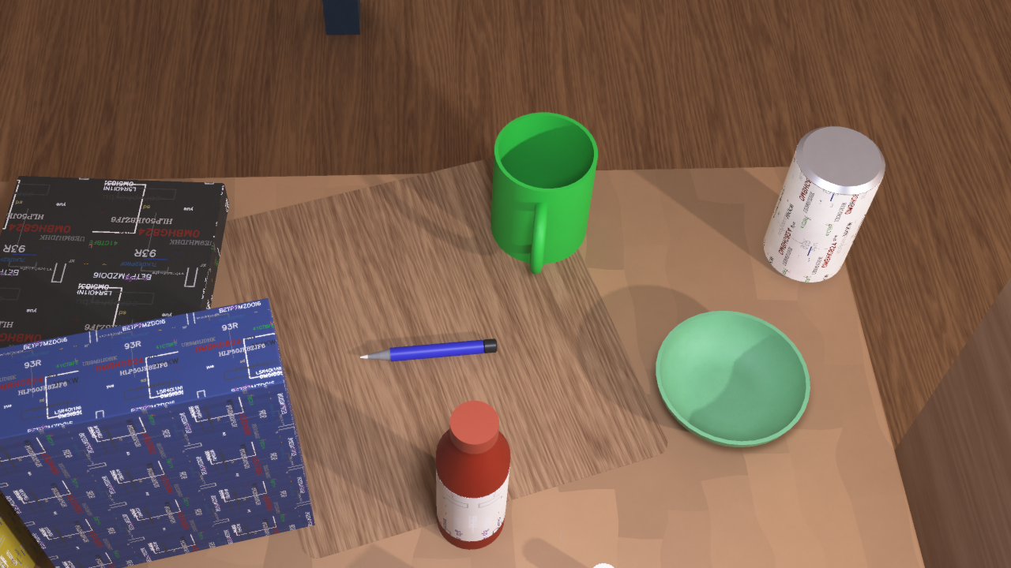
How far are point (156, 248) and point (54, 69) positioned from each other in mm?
1573

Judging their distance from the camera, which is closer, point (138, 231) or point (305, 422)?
point (305, 422)

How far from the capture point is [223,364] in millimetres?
692

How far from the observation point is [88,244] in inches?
37.30

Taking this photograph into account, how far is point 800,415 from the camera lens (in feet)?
2.89

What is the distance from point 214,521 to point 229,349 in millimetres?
167

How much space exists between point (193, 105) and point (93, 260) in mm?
1439

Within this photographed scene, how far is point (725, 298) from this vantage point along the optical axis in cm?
97.6

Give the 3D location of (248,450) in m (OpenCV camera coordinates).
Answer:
(-0.156, 0.101, 0.742)

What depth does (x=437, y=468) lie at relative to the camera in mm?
778

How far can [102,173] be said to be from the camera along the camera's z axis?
2.21 m

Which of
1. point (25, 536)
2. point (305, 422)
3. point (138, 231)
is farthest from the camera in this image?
point (138, 231)

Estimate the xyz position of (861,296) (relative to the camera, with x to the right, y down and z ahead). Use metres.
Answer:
(0.618, 0.021, 2.128)

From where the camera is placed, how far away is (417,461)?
0.88 metres

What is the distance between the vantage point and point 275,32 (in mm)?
2431

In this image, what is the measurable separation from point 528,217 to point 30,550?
423 mm
